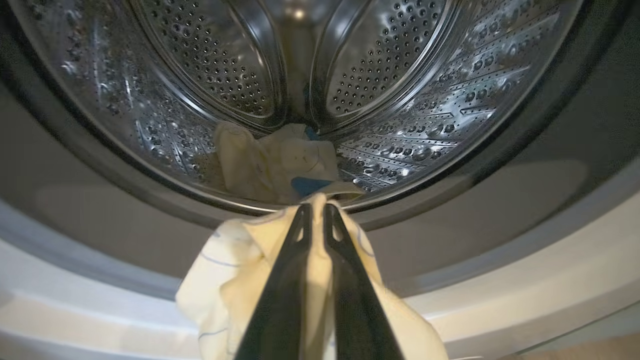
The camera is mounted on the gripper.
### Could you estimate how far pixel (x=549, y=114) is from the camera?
0.137m.

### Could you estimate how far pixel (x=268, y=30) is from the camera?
0.361m.

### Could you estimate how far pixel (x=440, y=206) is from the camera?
0.188m.

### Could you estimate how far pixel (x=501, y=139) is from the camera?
0.169m.

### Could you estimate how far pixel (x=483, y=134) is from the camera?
0.182m.

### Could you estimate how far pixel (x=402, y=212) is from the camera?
0.204m.

